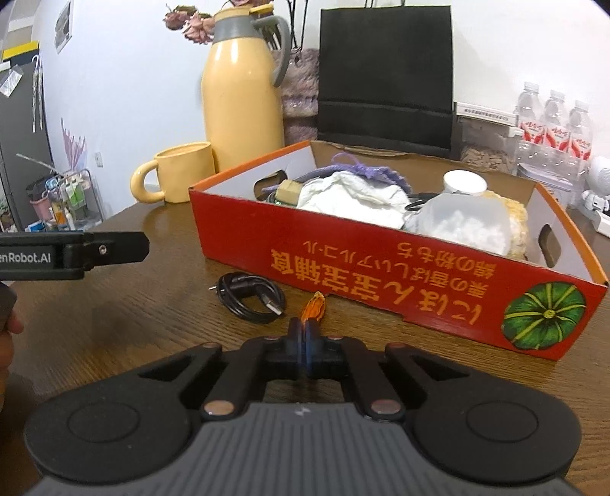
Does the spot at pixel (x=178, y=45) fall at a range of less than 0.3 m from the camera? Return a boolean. false
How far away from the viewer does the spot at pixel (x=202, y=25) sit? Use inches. 15.1 in
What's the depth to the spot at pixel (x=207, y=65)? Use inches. 14.9 in
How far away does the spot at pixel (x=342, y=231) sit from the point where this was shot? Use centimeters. 17.3 cm
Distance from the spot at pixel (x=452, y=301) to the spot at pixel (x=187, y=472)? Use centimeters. 16.8 cm
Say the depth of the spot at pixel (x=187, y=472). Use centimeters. 3.4 cm
